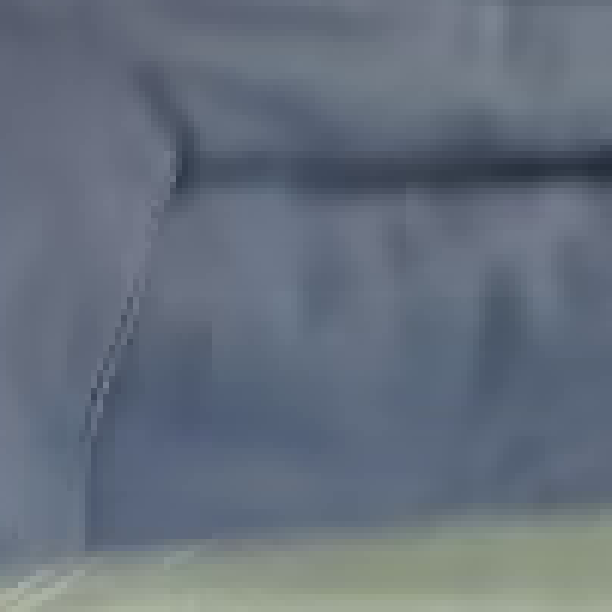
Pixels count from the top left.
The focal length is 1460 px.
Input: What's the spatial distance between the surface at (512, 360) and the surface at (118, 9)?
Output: approx. 13.6 cm
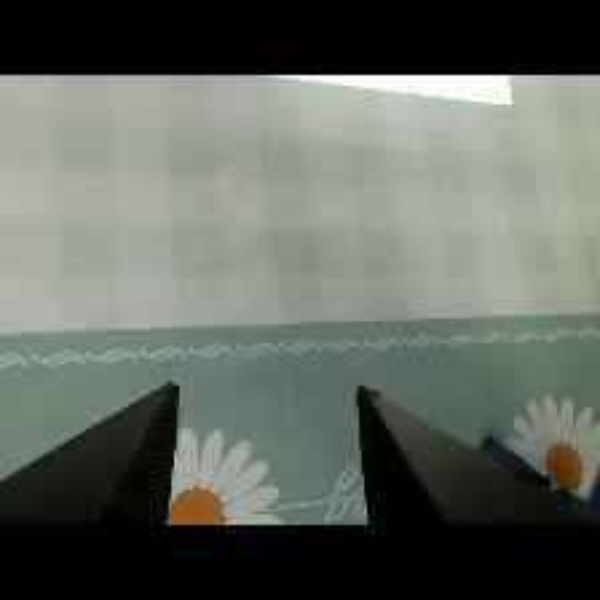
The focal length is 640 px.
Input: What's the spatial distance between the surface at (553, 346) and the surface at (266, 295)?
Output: approx. 26.4 cm
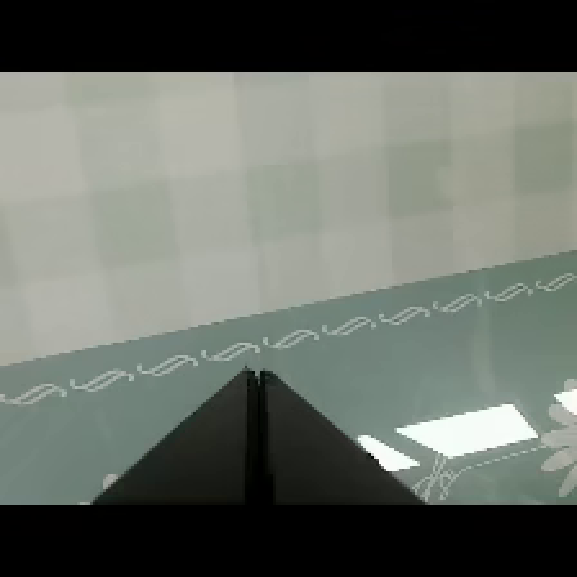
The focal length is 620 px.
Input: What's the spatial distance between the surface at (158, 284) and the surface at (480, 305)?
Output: approx. 19.3 cm
